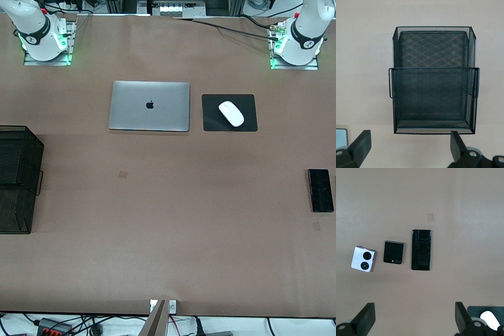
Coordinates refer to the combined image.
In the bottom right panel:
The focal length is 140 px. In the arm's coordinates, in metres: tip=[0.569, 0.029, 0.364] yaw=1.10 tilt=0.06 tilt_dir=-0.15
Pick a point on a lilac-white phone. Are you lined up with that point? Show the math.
Lilac-white phone: pixel (363, 259)
Spot straight below the gripper: (419, 256)
Error right in the image ≈ -0.215 m
Error up in the image ≈ -0.006 m
Image right, in the arm's axes = (cos(yaw), sin(yaw)) = (cos(1.10), sin(1.10)) = (0.454, 0.891)
Image up, in the arm's axes = (-sin(yaw), cos(yaw)) = (-0.891, 0.454)
Move = error right × image right + error up × image up = -0.215 × (0.454, 0.891) + (-0.006) × (-0.891, 0.454) = (-0.092, -0.194) m
Target = tip + move = (0.569, 0.029) + (-0.092, -0.194) = (0.477, -0.165) m
Distance to move = √((-0.092)² + (-0.194)²) = 0.215 m
Lined up (within 0.02 m)? 0.215 ≥ 0.02, so no
